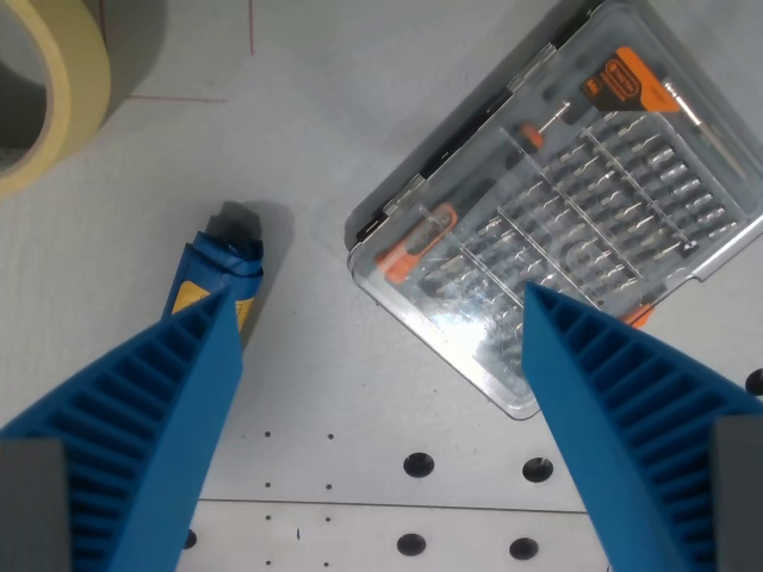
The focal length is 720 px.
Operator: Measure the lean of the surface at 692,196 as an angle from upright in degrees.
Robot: about 87°
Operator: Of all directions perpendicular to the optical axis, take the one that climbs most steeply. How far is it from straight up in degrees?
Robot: about 65°
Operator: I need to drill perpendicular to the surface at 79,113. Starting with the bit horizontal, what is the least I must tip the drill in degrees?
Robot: about 0°
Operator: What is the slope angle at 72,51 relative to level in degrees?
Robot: about 88°
